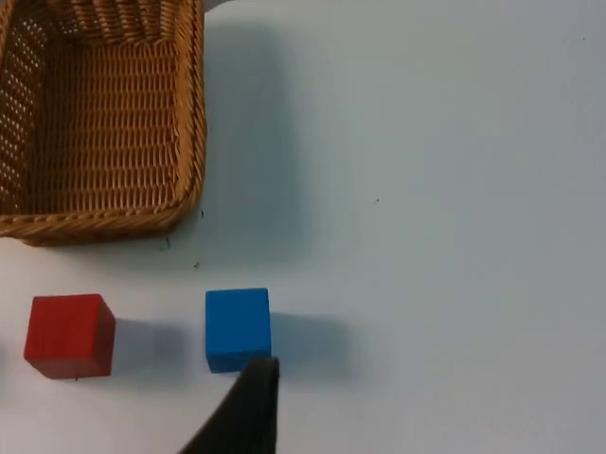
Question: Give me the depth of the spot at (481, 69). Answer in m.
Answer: roughly 0.644 meters

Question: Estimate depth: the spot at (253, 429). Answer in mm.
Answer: roughly 86 millimeters

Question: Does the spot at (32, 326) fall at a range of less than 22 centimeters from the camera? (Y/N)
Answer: N

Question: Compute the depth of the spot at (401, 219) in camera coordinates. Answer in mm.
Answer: roughly 545 millimeters

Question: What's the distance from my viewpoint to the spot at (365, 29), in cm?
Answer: roughly 67.3 centimeters

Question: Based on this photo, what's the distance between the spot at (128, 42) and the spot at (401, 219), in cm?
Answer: roughly 36.2 centimeters

